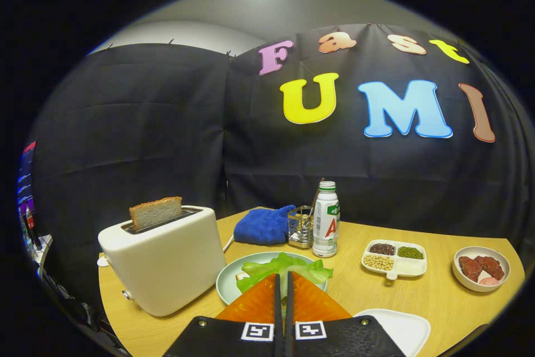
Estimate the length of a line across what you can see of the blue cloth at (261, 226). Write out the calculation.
Real span ≈ 16.1 cm
Edge pixels: (234, 230), (287, 224)
Apparent span = sqrt((287 - 234)^2 + (230 - 224)^2) = 53 px
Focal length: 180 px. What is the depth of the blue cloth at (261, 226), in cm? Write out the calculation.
Depth = focal length * real span / apparent span = 180 * 16.1 / 53 = 54.7 cm
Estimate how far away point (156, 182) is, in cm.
82.2
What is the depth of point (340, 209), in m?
0.762
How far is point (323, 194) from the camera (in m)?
0.412
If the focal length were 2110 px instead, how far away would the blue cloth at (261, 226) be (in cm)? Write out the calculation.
Depth = focal length * real span / apparent span = 2110 * 16.1 / 53 = 641.0 cm
